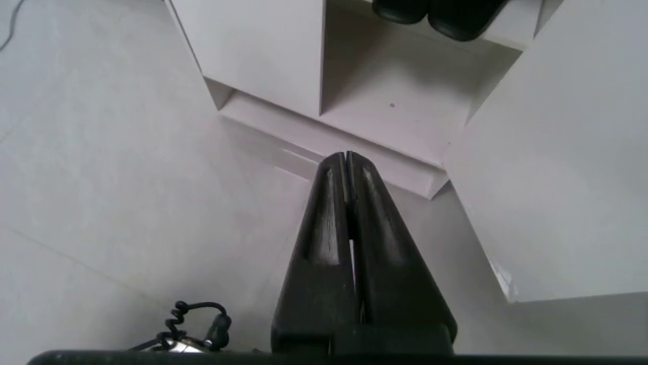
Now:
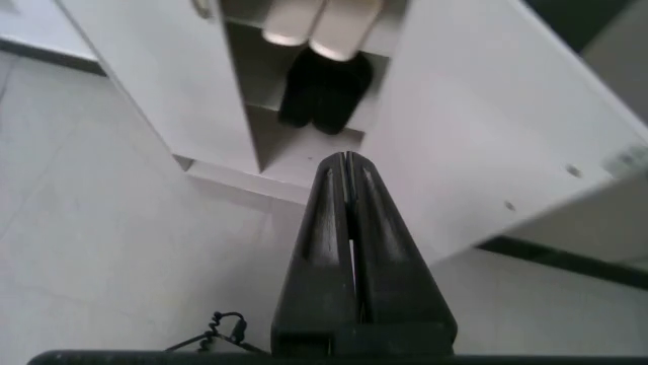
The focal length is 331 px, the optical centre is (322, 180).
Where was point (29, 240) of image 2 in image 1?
[20, 167]
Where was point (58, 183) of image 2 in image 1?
[68, 105]
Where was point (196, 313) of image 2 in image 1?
[203, 296]
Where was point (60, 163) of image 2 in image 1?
[75, 84]
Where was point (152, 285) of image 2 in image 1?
[153, 248]
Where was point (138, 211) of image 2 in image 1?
[153, 152]
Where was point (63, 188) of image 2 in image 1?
[72, 112]
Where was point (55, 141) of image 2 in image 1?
[75, 58]
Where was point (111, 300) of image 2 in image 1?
[99, 258]
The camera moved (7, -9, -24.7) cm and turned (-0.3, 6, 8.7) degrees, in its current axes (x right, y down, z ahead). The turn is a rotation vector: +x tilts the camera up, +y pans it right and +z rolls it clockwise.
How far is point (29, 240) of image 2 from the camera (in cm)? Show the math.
In image 1: (20, 167)
Lens distortion: small
Without the rotation = (20, 167) rotated by (0.3, -6, -8.7) degrees = (-49, 218)
Disparity in x = -49 - 29 = -78 px
Pixels from centre = -49 - 322 = -371 px
Depth = (focal length × move right - pixels from centre × move ahead) / disparity = (331 × 7 - (-371) × (-24.7)) / (-78) = (2317 - 9163.7) / (-78) = -6846.7 / (-78) = 87.8 cm
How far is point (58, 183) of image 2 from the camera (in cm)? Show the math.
In image 1: (68, 105)
Lens distortion: small
Without the rotation = (68, 105) rotated by (0.3, -6, -8.7) degrees = (-2, 142)
Disparity in x = -2 - 58 = -60 px
Pixels from centre = -2 - 322 = -324 px
Depth = (focal length × move right - pixels from centre × move ahead) / disparity = (331 × 7 - (-324) × (-24.7)) / (-60) = (2317 - 8002.8) / (-60) = -5685.8 / (-60) = 94.8 cm
